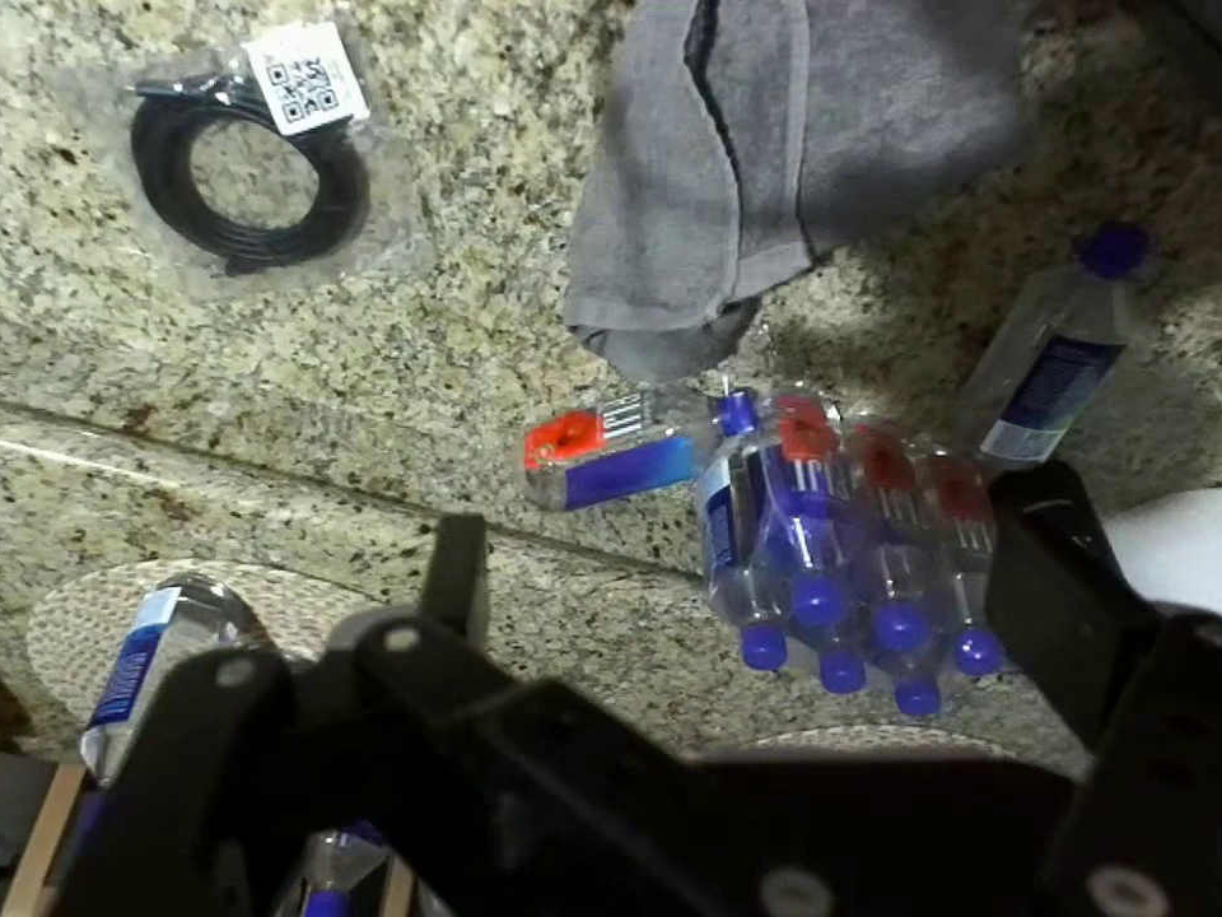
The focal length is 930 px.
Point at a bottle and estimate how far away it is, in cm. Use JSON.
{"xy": [1059, 341], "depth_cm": 58.0}
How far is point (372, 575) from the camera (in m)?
0.690
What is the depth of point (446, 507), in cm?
69.8
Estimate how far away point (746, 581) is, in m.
0.648
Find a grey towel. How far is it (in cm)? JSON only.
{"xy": [805, 112], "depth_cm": 48.6}
